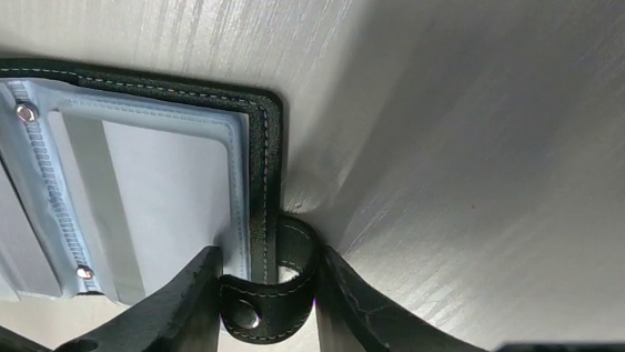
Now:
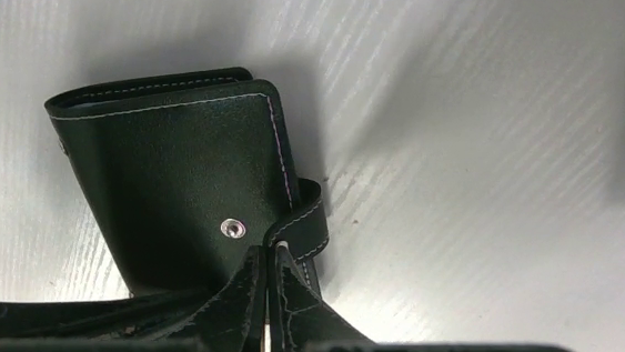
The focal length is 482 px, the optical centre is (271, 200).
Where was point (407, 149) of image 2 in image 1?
[395, 180]
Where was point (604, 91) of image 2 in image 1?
out of view
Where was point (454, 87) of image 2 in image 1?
[454, 108]
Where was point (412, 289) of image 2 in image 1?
hidden
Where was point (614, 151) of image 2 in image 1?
out of view
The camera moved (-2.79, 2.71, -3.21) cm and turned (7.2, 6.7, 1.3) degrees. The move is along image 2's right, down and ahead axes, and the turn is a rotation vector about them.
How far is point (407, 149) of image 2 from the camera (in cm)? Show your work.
Same point in image 1: (395, 180)
Lens distortion: small
Without the rotation = (395, 180) rotated by (-7.2, -6.7, -1.3) degrees = (337, 238)
Disparity in y = 238 - 149 = 89 px
Pixels from centre = 238 - 200 = 38 px
Depth = (focal length × move down - pixels from centre × move ahead) / disparity = (482 × 2.71 - 38 × (-3.21)) / 89 = (1306.22 - (-121.98)) / 89 = 1428.2 / 89 = 16.0 cm
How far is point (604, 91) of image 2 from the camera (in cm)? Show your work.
Same point in image 1: out of view, so can't triangulate
Estimated depth ≈ 13.9 cm
